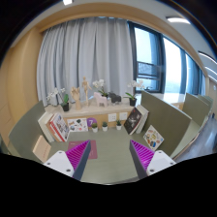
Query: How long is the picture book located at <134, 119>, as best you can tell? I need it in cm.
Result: 25
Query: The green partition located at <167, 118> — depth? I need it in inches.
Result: 20
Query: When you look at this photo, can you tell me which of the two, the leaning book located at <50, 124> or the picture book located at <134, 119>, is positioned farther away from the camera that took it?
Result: picture book
